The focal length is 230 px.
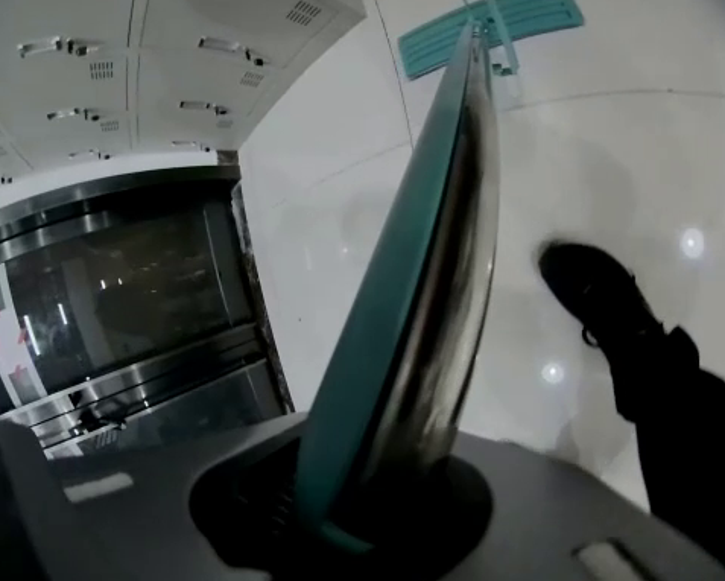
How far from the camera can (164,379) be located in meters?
0.820

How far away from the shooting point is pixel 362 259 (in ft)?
1.888

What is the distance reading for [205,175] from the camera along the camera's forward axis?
0.835 meters

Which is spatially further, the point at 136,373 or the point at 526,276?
the point at 136,373

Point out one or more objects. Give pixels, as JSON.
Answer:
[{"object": "dark glass cabinet", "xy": [134, 314]}, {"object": "teal bar", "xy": [491, 28]}, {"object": "pole", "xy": [430, 298]}]

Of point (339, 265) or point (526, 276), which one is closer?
point (526, 276)

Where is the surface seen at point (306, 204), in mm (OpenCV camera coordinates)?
(-171, -268, 676)

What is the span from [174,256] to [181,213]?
0.682 ft

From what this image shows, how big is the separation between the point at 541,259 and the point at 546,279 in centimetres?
3.2

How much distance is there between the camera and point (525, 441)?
0.379m

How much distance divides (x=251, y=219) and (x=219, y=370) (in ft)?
2.538

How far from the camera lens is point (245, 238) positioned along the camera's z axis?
40.26 inches

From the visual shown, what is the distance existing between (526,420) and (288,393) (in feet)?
3.354

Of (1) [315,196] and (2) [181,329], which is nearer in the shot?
(1) [315,196]

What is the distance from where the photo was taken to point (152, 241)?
2.603 feet

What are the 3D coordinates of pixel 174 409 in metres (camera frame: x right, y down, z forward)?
(-0.913, 0.584, 0.826)

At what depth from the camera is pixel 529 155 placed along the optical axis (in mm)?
300

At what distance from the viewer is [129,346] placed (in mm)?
721
